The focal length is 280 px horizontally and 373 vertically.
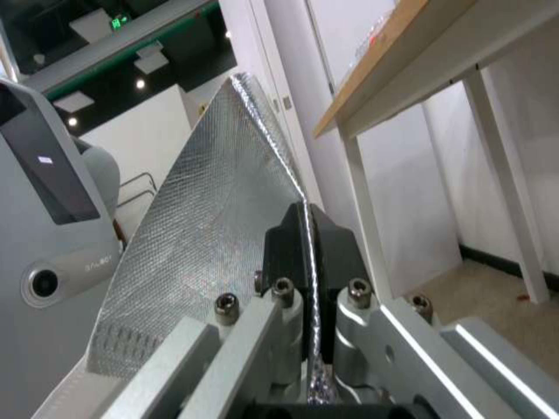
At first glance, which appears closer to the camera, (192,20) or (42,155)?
(42,155)

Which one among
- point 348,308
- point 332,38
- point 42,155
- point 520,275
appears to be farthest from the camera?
point 332,38

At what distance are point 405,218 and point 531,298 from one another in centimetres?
54.3

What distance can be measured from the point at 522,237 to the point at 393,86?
0.82 meters

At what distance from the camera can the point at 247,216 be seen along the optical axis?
0.512 feet

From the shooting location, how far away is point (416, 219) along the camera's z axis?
1431 millimetres

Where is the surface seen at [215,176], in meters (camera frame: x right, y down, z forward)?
(-0.036, -0.014, 0.154)

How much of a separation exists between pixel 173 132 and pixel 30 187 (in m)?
3.32

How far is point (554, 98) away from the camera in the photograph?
2.657 ft

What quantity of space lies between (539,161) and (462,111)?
33.6 centimetres

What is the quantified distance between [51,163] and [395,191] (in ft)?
4.55

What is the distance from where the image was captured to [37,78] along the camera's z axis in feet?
11.94

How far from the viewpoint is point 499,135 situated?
1.02m

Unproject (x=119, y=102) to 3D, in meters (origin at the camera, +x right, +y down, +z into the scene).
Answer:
(-2.815, -1.442, 4.865)

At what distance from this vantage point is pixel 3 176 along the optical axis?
0.26 m

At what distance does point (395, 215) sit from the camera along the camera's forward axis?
142.3 cm

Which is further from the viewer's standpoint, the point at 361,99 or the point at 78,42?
the point at 78,42

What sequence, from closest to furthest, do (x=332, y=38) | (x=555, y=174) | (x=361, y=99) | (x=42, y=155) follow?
(x=42, y=155), (x=361, y=99), (x=555, y=174), (x=332, y=38)

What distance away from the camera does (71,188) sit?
12.94 inches

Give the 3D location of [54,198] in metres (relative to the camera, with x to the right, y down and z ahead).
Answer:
(-0.244, -0.011, 0.300)

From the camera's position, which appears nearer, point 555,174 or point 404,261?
point 555,174

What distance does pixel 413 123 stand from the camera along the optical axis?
139.0cm

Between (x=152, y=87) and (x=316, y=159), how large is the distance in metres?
4.55
